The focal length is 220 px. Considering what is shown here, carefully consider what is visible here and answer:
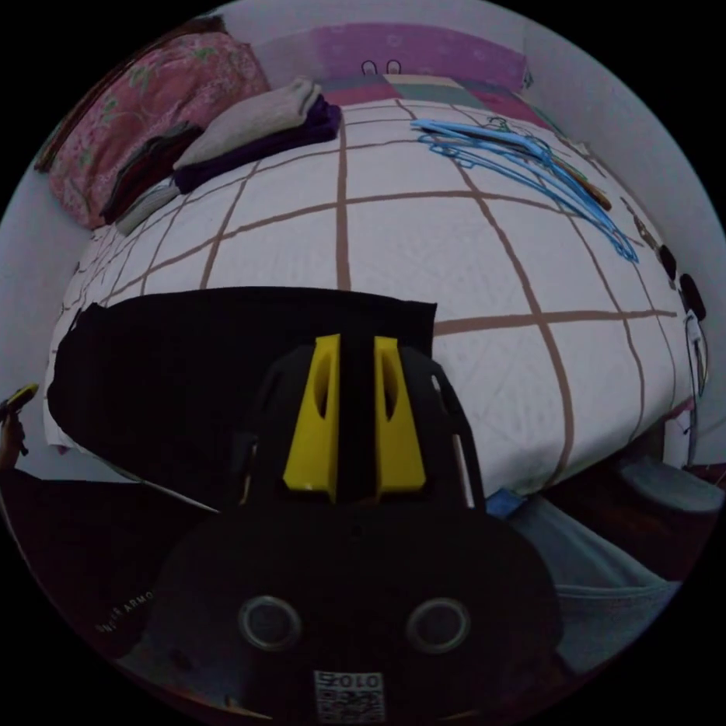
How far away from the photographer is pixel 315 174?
35.4 cm

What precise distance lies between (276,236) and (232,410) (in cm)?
27.5

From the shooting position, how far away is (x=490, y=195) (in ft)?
0.98

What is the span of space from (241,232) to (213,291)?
5.42 inches

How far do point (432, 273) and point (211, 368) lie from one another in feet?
1.03

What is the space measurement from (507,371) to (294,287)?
27.5 cm

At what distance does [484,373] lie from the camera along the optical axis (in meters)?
0.22

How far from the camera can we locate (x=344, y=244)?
28.3 cm

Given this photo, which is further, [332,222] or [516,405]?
[332,222]

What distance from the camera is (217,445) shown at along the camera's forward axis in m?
0.22

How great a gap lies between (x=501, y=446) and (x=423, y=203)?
14.60 inches

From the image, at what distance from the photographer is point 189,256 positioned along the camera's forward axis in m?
0.33

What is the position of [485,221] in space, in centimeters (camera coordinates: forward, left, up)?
(27.8, -20.0, 23.0)

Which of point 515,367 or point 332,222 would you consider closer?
point 515,367

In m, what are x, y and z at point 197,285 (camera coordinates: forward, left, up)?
(0.304, 0.292, 0.138)

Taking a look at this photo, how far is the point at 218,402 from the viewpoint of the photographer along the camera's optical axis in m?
0.23

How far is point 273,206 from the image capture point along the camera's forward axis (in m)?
0.34

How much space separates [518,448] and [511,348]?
0.11m

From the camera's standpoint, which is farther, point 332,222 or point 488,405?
point 332,222

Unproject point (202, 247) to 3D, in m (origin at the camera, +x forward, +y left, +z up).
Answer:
(0.333, 0.324, 0.236)

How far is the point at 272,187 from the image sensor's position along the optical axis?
1.178 ft
